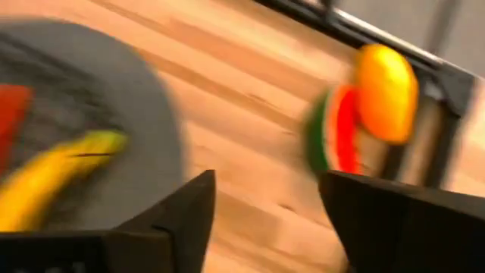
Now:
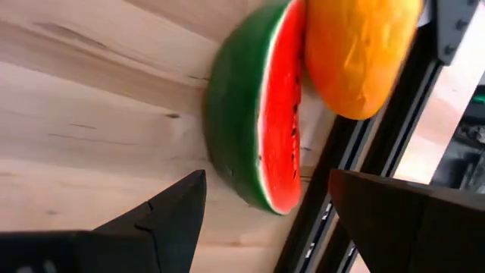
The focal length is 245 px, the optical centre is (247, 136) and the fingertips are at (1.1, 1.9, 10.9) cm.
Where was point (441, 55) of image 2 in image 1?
[454, 111]
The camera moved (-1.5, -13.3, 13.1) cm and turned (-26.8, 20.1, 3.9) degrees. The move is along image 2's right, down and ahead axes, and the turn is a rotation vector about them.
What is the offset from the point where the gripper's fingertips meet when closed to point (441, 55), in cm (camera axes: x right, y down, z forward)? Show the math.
Match in image 1: (454, 111)
Lens distortion: small
Corrected for the turn = (454, 111) rotated by (26.8, -20.1, -3.9) degrees = (351, -13)
Disparity in x = 351 − 441 = -90 px
Pixels from centre = 351 − 247 = 104 px
Depth = (focal length × move right − pixels from centre × move ahead) ÷ disparity = (245 × (-1.5) − 104 × 13.1) ÷ (-90) = (-367.5 − 1362.4) ÷ (-90) = -1729.9 ÷ (-90) = 19.2 cm
Right of the camera ≈ 15.4 cm
Down from the camera ≈ -6.4 cm
Offset = (right, down, depth) − fingertips = (15.4, -6.4, 19.2) − (1.1, 1.9, 10.9) = (14.3, -8.3, 8.3) cm
If I closed now, would that point be between the fingertips? no
